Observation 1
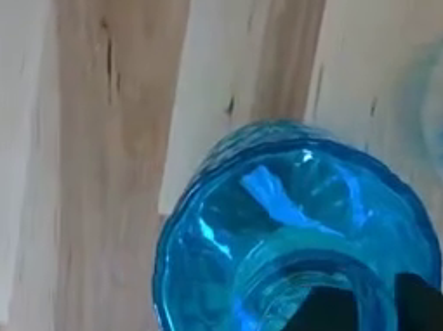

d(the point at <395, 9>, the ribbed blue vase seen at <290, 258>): 111 mm
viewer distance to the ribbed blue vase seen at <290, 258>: 105 mm
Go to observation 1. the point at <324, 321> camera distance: 80 mm
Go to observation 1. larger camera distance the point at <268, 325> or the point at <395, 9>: the point at <395, 9>
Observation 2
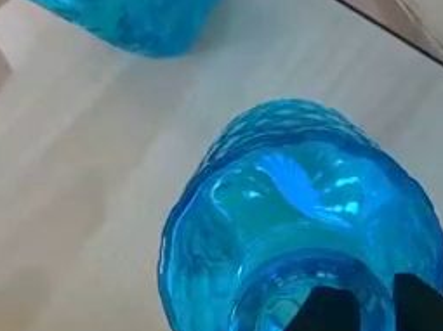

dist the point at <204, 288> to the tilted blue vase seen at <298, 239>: 21 mm
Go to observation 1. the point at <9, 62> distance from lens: 190 mm
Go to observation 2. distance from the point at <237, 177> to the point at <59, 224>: 158 mm
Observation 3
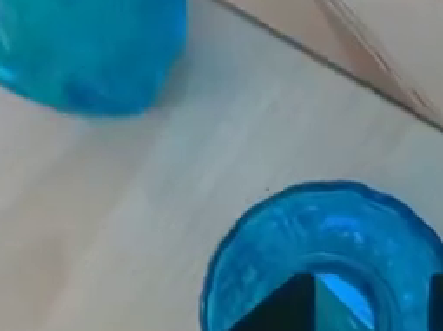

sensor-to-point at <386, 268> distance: 114 mm
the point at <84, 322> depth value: 230 mm
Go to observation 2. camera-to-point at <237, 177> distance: 112 mm
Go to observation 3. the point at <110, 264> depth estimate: 231 mm
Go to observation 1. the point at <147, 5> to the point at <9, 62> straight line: 46 mm
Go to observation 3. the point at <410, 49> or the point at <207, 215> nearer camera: the point at <207, 215>
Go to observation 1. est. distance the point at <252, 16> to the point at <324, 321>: 125 mm
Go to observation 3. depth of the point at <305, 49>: 272 mm
